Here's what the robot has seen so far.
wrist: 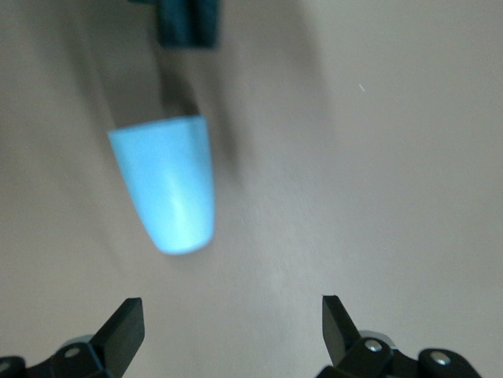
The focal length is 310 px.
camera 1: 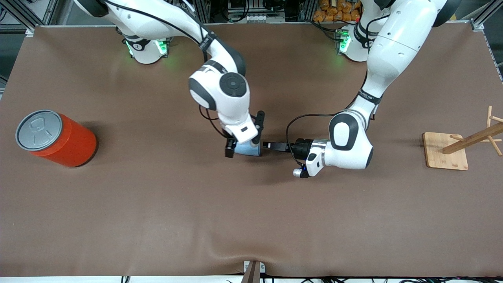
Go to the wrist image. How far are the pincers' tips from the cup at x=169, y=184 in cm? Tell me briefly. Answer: The separation between the fingertips and the cup at x=169, y=184 measures 9.6 centimetres.
